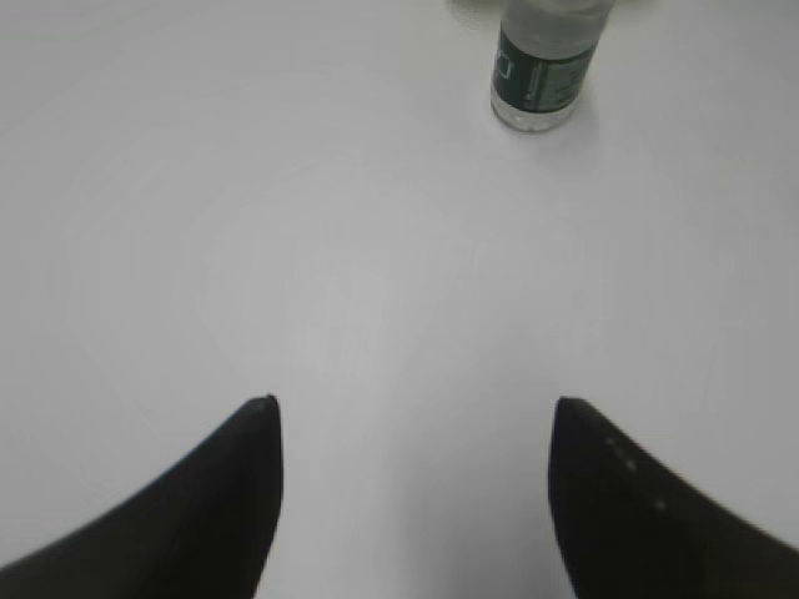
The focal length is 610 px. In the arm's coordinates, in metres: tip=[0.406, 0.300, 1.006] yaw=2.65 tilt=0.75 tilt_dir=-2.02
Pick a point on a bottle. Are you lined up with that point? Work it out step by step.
Bottle: pixel (547, 36)
Where the gripper would land if lowered vertically: (418, 494)
Gap right in the picture ≈ 0.072 m
Gap up in the picture ≈ 0.235 m
Picture right, in the arm's axes = (cos(yaw), sin(yaw)) = (cos(2.65), sin(2.65)) = (-0.882, 0.472)
Picture up, in the arm's axes = (-sin(yaw), cos(yaw)) = (-0.472, -0.882)
Move = gap right * picture right + gap up * picture up = 0.072 * (-0.882, 0.472) + 0.235 * (-0.472, -0.882) = (-0.174, -0.173) m
Goal = tip + move = (0.406, 0.300) + (-0.174, -0.173) = (0.232, 0.127) m
Distance to move = sqrt((-0.174)^2 + (-0.173)^2) = 0.245 m
Lined up (within 0.02 m)? 0.245 >= 0.02, so no
